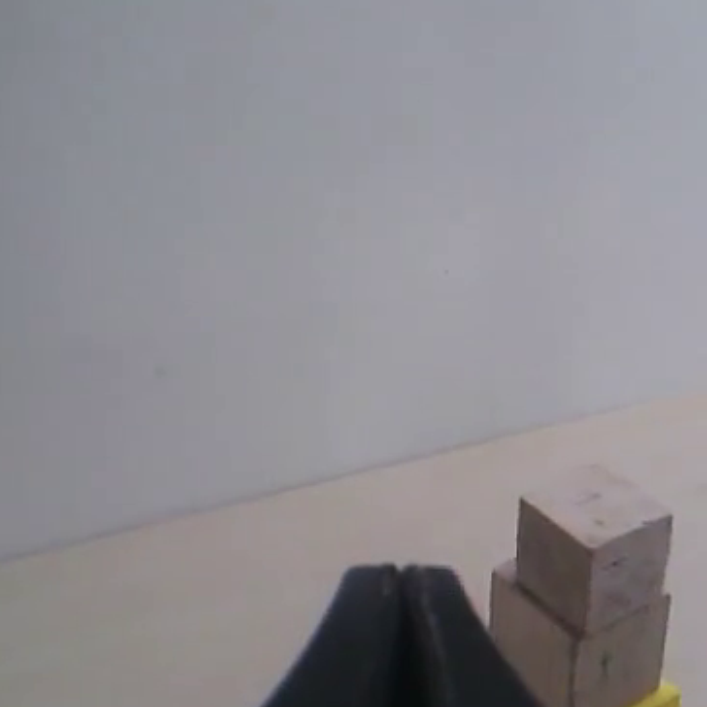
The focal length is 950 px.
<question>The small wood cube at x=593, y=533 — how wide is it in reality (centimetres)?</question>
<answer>5 cm wide.</answer>
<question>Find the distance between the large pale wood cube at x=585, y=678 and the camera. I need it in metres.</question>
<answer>Approximately 0.35 m.</answer>
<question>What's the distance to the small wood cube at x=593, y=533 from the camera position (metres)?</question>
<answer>Estimated at 0.33 m.</answer>
